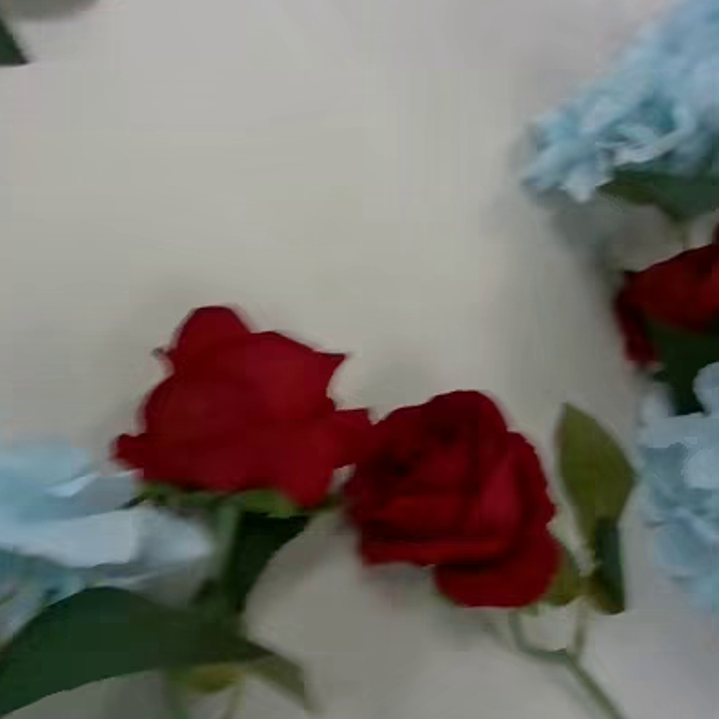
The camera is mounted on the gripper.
For this image, determine the depth of the blue flower near <707, 494>.
(A) 151cm (B) 73cm (C) 35cm
-> C
Please work out how wide the red flower near <455, 488> is.
(A) 3cm (B) 2cm (C) 5cm (D) 8cm
-> D
I need the actual distance from the red flower near <455, 488> to the blue flower near <707, 494>, not the on-screen one.
(A) 32cm (B) 17cm (C) 61cm (D) 9cm
-> B
